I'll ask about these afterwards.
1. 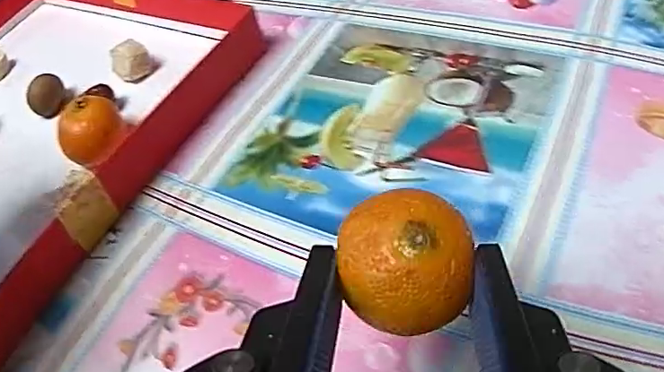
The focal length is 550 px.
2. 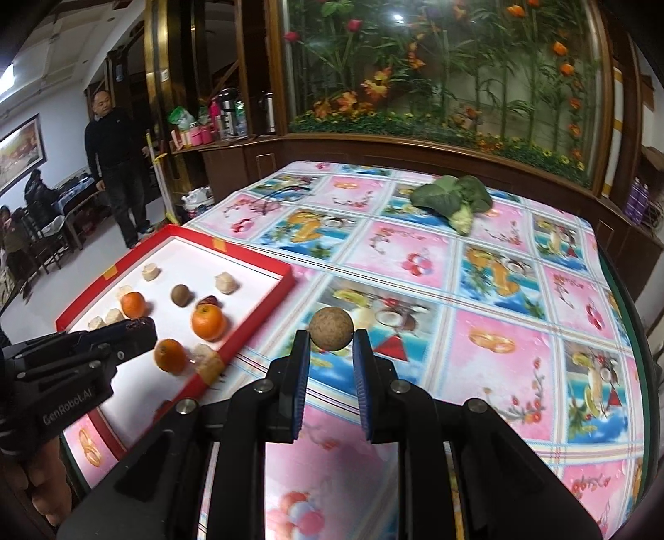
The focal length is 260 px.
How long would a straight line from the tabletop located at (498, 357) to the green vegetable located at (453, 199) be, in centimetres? 24.9 centimetres
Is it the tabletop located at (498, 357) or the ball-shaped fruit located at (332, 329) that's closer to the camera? the ball-shaped fruit
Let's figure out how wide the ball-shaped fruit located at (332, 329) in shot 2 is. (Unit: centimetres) 2.1 centimetres
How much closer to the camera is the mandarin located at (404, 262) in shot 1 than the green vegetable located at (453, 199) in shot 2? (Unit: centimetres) 24.4 centimetres
